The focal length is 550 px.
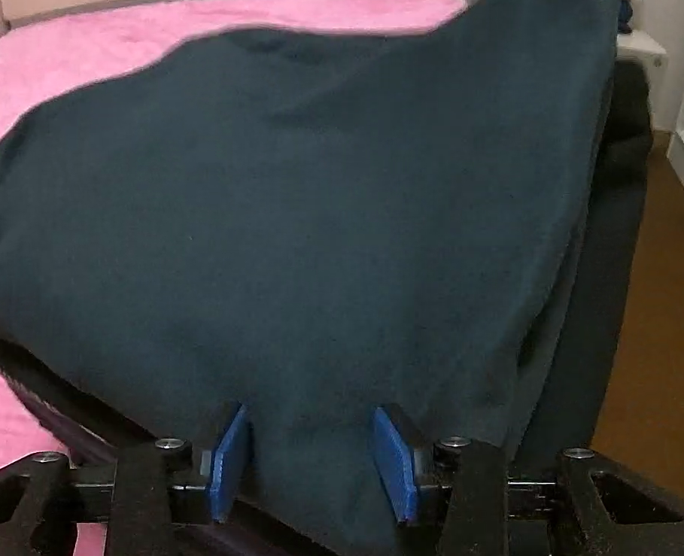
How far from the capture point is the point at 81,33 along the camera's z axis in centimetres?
129.4

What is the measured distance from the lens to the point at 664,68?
121.7 cm

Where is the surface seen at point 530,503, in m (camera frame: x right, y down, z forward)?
(0.033, 0.038, 0.088)

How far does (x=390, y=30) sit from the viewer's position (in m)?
1.152

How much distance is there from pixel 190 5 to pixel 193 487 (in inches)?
60.01

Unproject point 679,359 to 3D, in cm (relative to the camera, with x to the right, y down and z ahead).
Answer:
(76.2, 17.3, 109.9)

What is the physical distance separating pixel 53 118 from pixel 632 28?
1508 millimetres

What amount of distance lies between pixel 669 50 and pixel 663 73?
328mm

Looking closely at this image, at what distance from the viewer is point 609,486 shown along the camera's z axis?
3.30 inches

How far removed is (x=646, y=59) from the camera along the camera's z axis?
121.0 centimetres

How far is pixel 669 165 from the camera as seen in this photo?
5.363 ft

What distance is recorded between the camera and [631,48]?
3.941 feet

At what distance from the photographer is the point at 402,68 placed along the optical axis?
0.820 feet

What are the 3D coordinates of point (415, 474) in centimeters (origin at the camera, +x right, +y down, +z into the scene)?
(1.3, 3.4, 9.5)

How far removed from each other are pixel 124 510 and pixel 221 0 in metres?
1.538

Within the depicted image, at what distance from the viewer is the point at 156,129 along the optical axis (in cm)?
25.5

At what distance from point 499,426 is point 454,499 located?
5.5 cm
